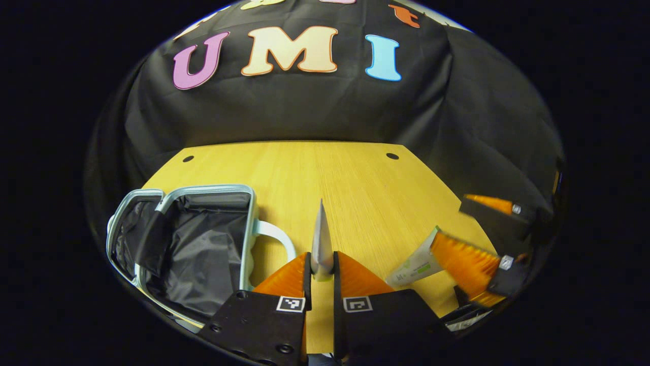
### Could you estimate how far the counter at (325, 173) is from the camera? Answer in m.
0.436 m

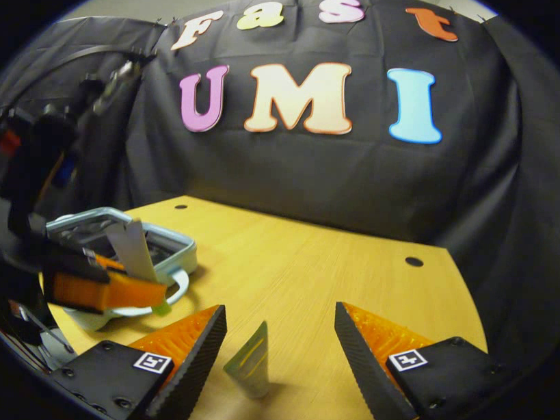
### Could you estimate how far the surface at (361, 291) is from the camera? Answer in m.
0.414 m

